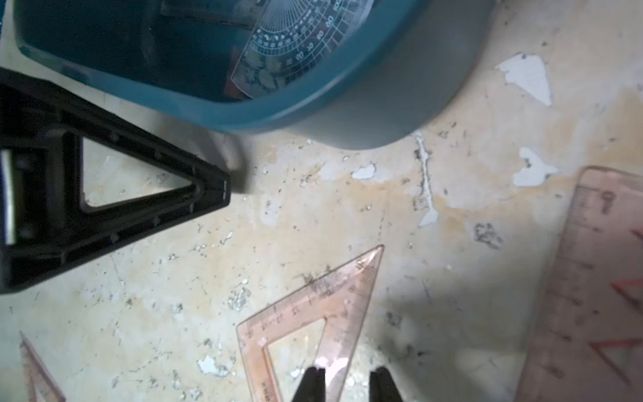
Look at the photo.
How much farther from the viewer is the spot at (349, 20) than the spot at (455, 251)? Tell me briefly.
Estimated 32 mm.
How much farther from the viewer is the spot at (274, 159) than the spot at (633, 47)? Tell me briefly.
Estimated 70 mm.
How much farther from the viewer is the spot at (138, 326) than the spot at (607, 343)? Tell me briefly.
Estimated 121 mm.
